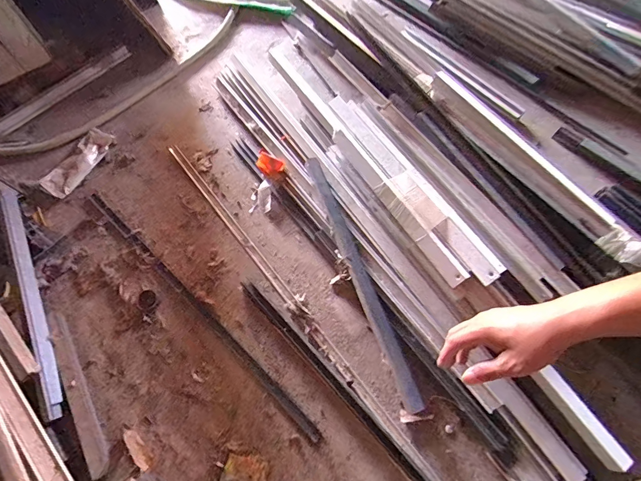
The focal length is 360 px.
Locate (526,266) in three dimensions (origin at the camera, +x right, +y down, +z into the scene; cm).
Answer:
(35.5, 4.5, 62.3)

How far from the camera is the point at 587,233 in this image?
636mm

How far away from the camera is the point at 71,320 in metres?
0.677

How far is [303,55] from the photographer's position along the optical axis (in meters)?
1.027

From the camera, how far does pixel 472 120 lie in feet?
2.341

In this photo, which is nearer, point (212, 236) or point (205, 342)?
point (205, 342)

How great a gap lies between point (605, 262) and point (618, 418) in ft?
0.885

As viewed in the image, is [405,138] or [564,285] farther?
[405,138]

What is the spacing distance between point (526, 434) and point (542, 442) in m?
0.023

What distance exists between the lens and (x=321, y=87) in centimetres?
99.5

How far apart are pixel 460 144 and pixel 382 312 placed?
0.360 metres

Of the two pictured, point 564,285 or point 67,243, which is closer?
point 564,285

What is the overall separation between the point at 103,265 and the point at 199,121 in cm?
42.9

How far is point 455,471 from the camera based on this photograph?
1.942 feet

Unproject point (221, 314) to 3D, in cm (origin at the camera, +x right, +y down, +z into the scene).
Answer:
(-18.8, 14.1, 68.7)

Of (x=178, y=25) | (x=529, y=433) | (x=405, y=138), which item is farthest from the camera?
(x=178, y=25)

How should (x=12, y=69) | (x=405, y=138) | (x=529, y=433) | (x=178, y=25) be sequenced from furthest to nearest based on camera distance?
1. (x=178, y=25)
2. (x=12, y=69)
3. (x=405, y=138)
4. (x=529, y=433)

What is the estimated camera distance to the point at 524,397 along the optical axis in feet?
1.906

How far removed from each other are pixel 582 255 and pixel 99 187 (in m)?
0.981

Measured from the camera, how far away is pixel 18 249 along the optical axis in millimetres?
680

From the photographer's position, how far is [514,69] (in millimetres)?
959

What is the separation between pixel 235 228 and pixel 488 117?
559 mm

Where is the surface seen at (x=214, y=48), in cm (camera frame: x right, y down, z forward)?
(-30.6, -55.4, 104.7)
